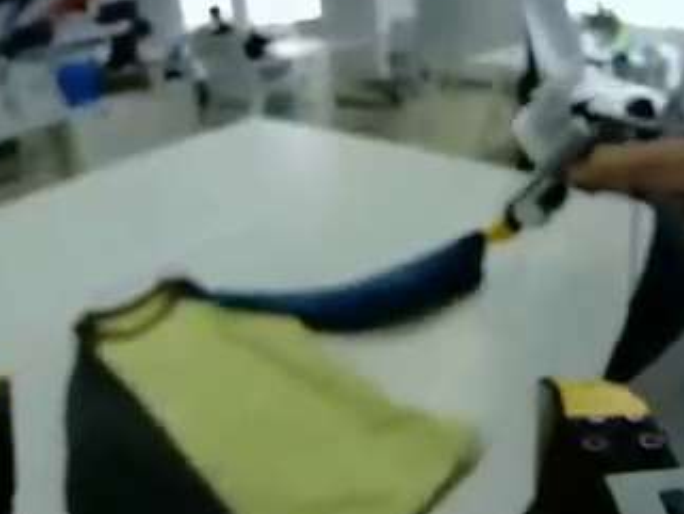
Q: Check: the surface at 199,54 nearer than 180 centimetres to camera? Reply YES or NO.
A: NO
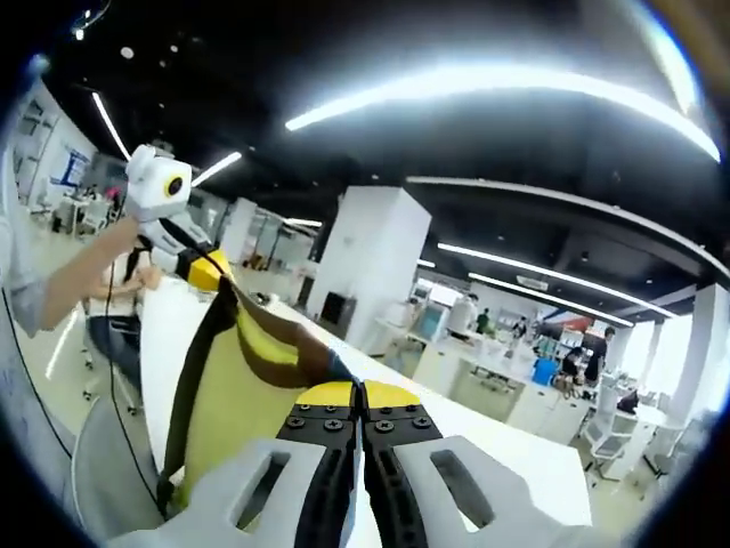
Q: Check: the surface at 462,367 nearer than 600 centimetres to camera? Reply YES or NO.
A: YES
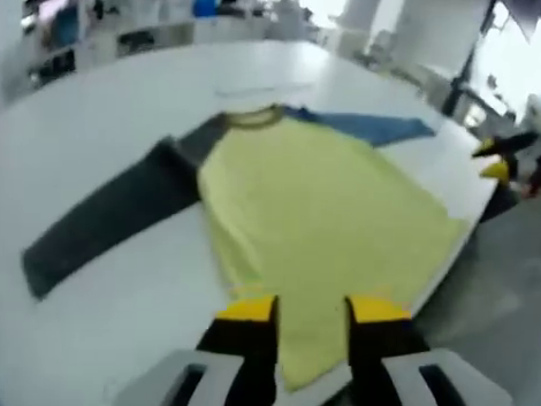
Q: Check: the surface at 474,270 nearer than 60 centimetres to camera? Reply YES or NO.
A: YES
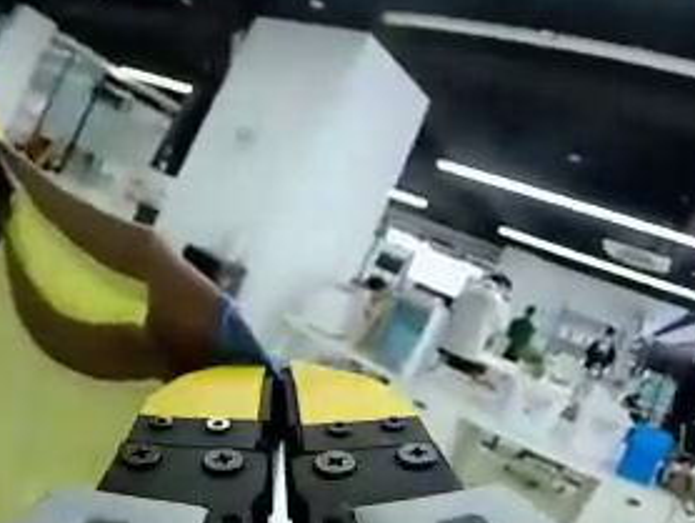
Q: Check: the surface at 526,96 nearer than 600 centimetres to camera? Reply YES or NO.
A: YES
